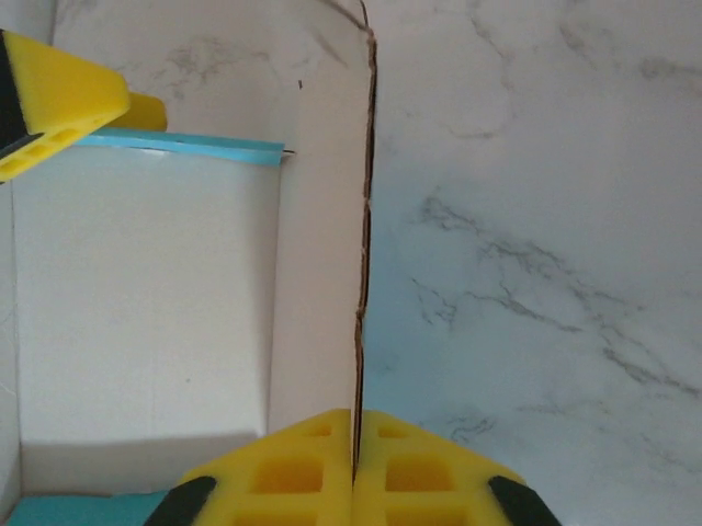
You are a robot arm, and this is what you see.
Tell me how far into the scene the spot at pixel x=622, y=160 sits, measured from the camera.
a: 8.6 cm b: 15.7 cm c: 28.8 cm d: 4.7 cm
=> b
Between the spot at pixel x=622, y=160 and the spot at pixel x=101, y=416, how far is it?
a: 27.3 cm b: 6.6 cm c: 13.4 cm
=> a
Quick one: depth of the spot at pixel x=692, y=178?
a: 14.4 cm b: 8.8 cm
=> a
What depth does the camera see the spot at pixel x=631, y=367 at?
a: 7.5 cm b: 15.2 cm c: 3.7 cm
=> b
